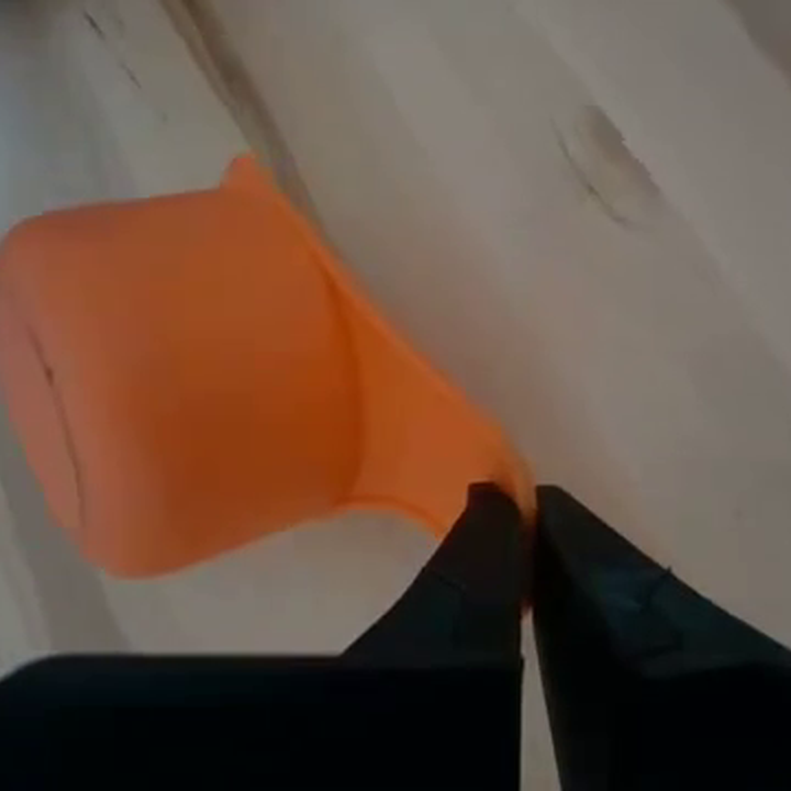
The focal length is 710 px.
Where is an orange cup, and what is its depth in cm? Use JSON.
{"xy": [183, 392], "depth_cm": 12.1}
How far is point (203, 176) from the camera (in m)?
0.229
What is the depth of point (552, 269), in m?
0.189
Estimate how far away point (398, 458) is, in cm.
13.3
